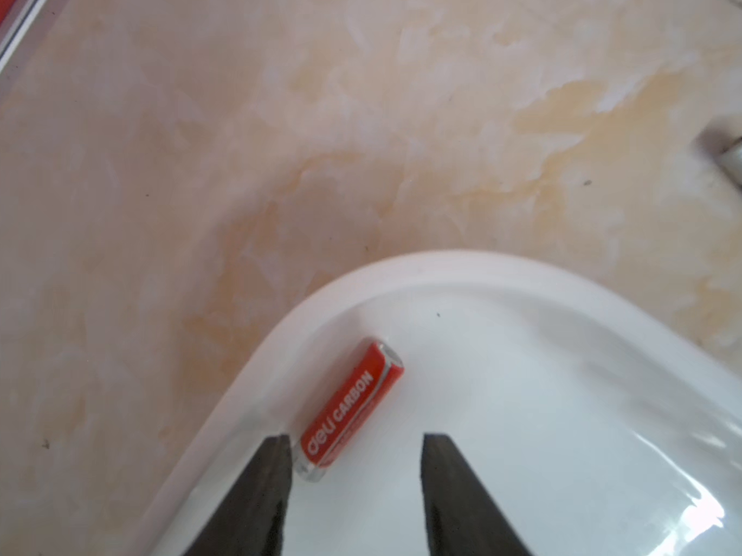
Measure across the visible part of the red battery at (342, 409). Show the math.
Actual size ≈ 1.3 cm
Endpoints: (330, 399), (362, 424)
Size in pixels = √((362 − 330)² + (424 − 399)²) = 41 px
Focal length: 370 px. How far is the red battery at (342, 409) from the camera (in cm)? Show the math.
Depth = focal length × actual size ÷ size in pixels = 370 × 1.3 ÷ 41 = 11.7 cm
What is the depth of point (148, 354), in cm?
16.0
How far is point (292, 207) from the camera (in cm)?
14.7
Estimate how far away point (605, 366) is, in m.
0.116
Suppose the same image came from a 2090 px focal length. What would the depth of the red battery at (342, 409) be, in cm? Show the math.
Depth = focal length × actual size ÷ size in pixels = 2090 × 1.3 ÷ 41 = 66.3 cm
